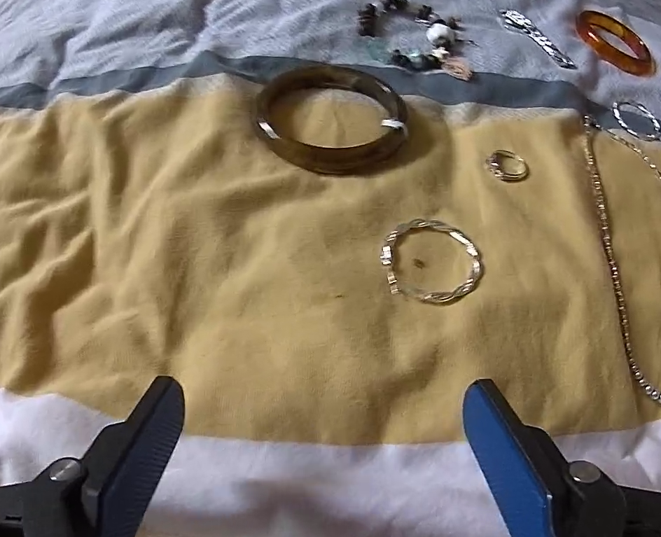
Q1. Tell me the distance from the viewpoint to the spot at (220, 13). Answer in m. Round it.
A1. around 0.25 m

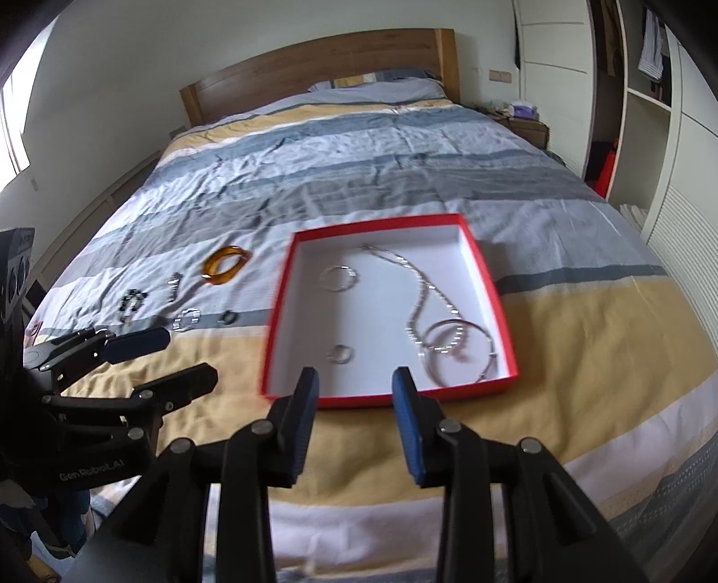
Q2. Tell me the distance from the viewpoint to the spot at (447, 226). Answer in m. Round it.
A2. around 0.32 m

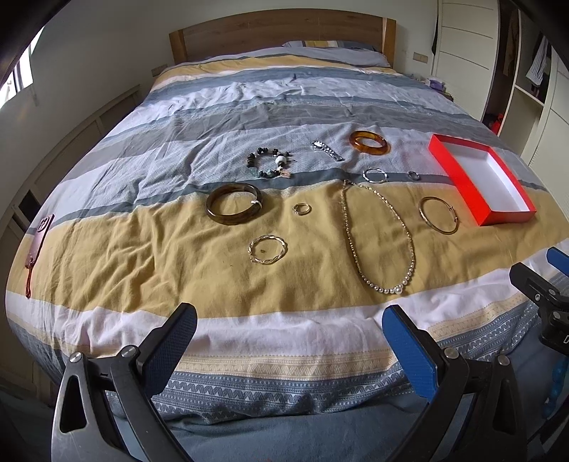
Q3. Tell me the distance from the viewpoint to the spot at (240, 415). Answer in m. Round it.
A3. around 0.13 m

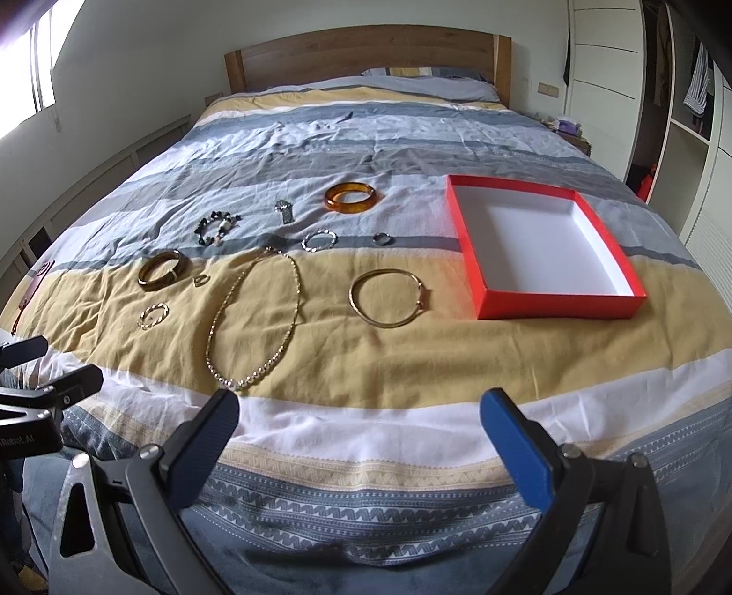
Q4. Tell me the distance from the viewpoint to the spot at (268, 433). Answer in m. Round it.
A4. around 0.17 m

